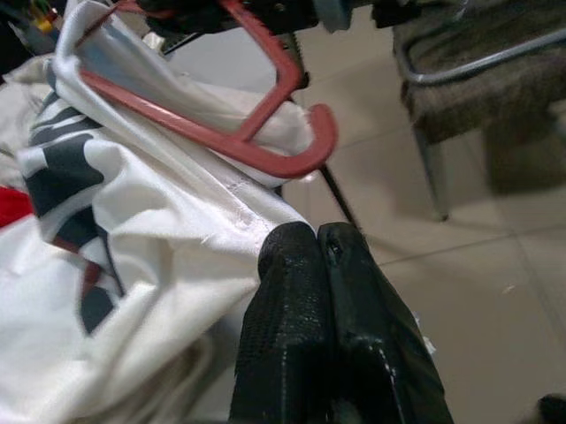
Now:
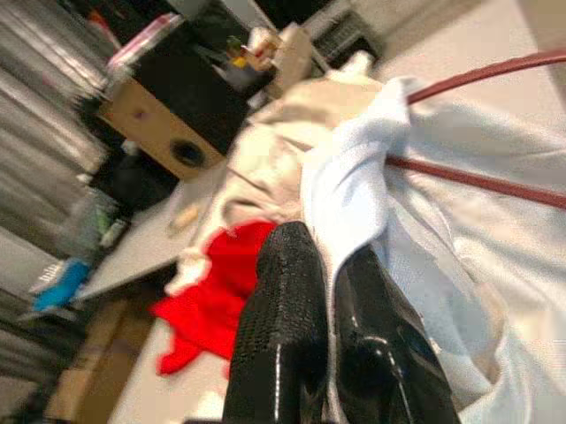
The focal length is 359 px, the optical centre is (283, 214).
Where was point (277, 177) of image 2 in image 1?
[22, 140]
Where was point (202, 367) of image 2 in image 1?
out of view
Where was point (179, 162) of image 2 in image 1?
out of view
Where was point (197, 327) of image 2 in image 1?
out of view
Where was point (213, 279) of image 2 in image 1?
out of view
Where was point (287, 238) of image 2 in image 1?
on the gripper
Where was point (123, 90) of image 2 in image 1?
out of view
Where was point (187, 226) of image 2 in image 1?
out of view
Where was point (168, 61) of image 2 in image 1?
out of view
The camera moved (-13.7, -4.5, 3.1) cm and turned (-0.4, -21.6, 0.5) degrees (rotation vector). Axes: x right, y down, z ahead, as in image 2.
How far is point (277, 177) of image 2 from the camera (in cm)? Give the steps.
In image 1: (22, 140)
Lens distortion: small
Corrected for the turn = (22, 140) rotated by (0.4, 21.6, -0.5) degrees = (190, 151)
Disparity in x = 190 − 277 = -87 px
Pixels from centre = 190 − 283 = -93 px
Depth = (focal length × move right − pixels from centre × move ahead) ÷ disparity = (359 × (-13.7) − (-93) × 3.1) ÷ (-87) = (-4918.3 − (-288.3)) ÷ (-87) = -4630 ÷ (-87) = 53.2 cm
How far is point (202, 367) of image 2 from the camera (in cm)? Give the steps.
In image 1: out of view, so can't triangulate
Estimated depth ≈ 52.2 cm
